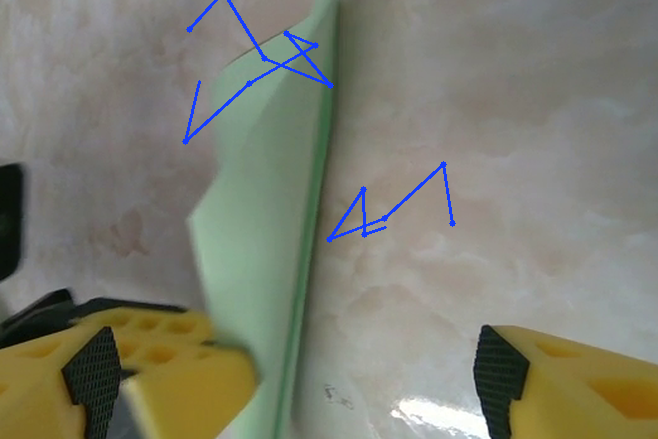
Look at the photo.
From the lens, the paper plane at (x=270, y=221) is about 16.5 cm away.
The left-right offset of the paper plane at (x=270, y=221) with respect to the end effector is 0.9 cm left.
